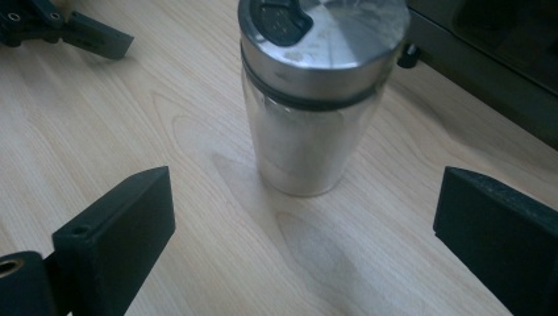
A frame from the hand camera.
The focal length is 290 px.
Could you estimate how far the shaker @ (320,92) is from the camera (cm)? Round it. 9 centimetres, roughly.
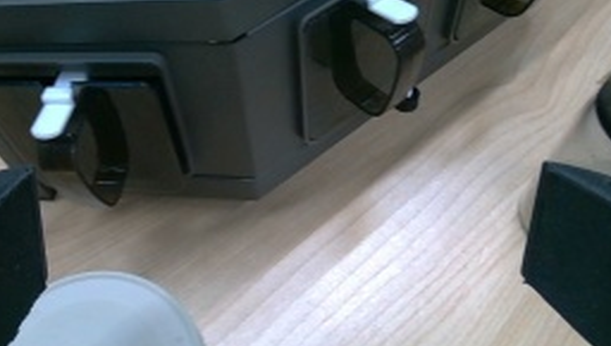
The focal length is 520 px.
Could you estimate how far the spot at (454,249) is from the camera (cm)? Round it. 26 centimetres, roughly.
